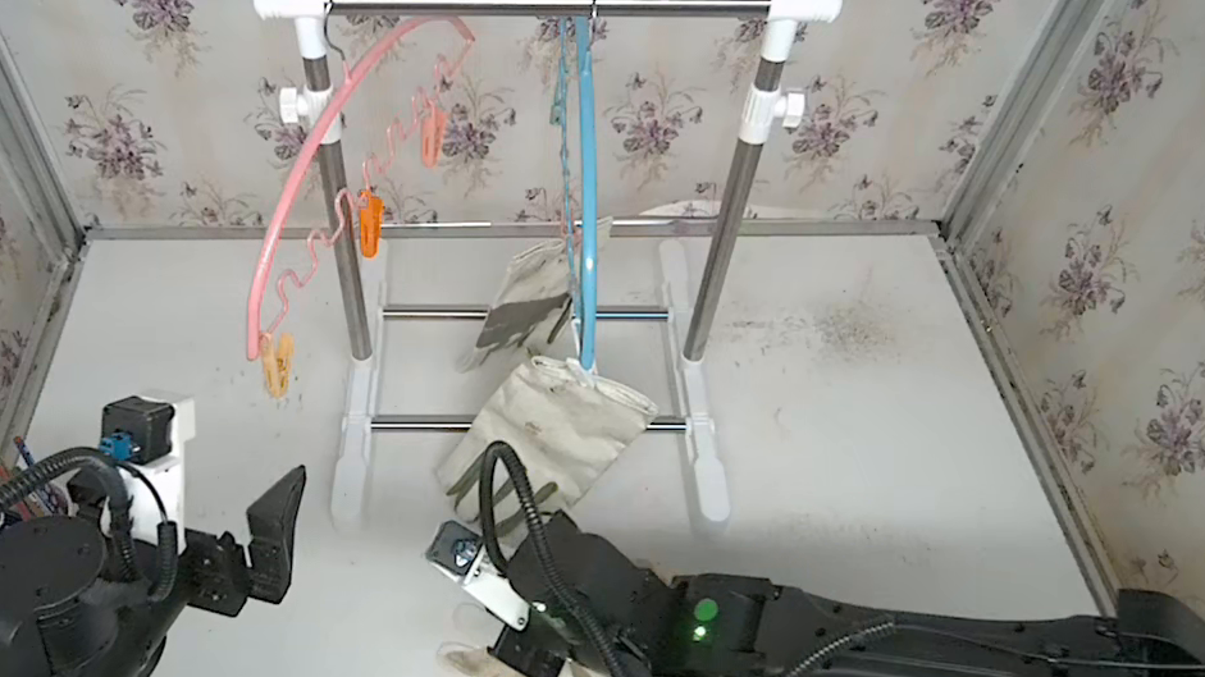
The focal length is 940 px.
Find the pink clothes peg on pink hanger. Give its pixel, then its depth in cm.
(433, 126), 92.6 cm
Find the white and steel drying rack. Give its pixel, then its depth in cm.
(307, 8), 70.2 cm
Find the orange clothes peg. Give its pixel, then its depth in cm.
(372, 224), 87.2 cm
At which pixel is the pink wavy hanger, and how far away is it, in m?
(258, 269), 0.725 m
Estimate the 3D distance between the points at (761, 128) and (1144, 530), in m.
0.611
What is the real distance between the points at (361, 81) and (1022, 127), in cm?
83.1
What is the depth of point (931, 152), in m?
1.211
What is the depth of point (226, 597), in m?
0.568
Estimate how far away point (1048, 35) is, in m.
1.052
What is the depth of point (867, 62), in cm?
110.7
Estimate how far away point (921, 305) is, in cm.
117.0
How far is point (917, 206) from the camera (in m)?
1.276
